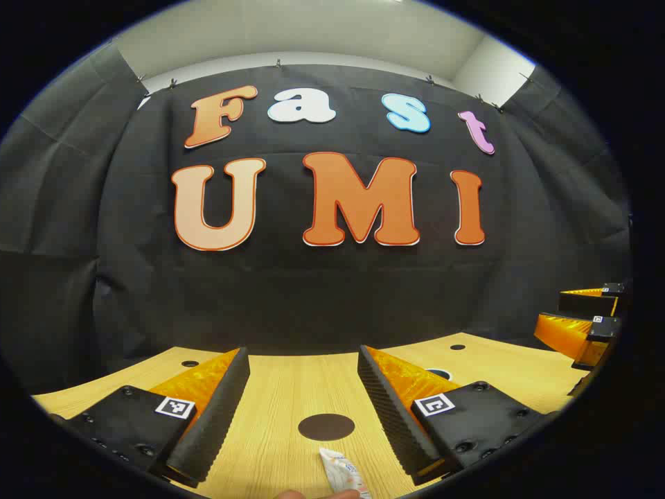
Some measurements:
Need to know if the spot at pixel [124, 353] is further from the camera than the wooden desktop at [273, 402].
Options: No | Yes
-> Yes
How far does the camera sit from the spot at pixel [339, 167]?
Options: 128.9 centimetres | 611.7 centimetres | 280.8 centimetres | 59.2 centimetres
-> 59.2 centimetres
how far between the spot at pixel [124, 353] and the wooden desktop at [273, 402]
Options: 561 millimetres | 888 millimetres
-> 561 millimetres
